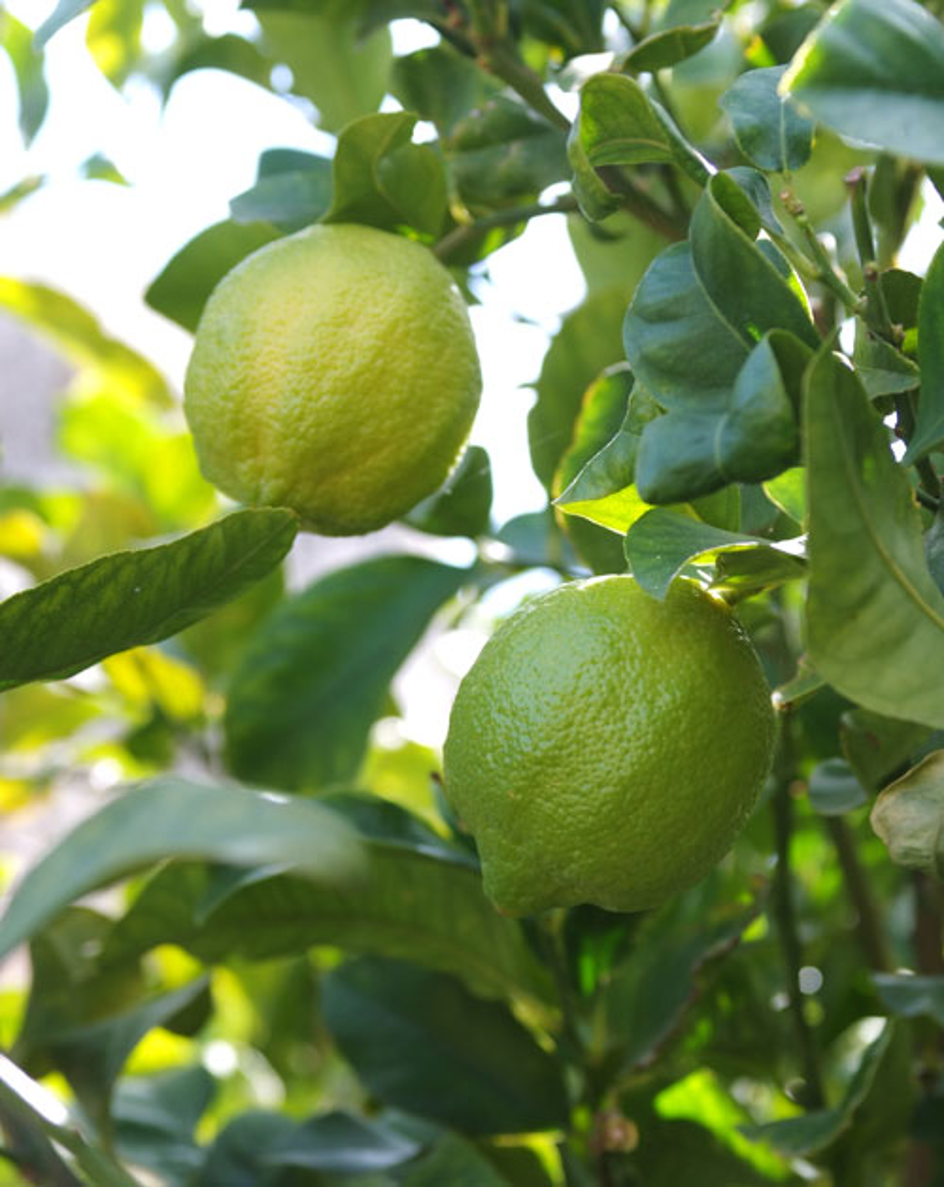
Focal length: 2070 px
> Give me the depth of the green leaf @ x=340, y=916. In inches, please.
roughly 20.9 inches
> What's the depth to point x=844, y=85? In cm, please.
roughly 36.5 centimeters
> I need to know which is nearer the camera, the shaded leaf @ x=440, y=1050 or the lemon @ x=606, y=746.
the lemon
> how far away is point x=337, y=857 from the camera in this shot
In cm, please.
roughly 31.1 centimeters
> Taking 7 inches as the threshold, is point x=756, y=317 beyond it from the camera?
yep
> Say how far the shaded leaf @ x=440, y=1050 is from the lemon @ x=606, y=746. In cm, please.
roughly 18.7 centimeters
